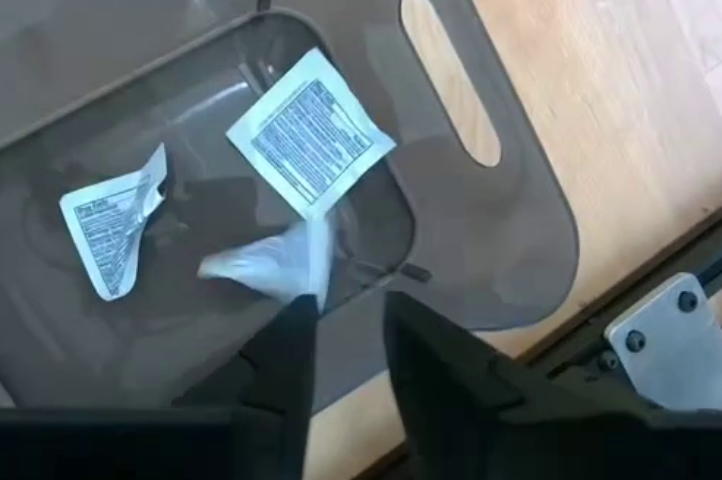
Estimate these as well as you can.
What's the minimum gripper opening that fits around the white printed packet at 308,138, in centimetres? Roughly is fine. 5 centimetres
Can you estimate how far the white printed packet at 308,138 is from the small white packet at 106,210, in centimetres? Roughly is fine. 8 centimetres
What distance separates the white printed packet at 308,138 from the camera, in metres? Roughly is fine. 0.19 metres
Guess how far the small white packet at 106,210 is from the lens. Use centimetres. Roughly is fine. 18 centimetres
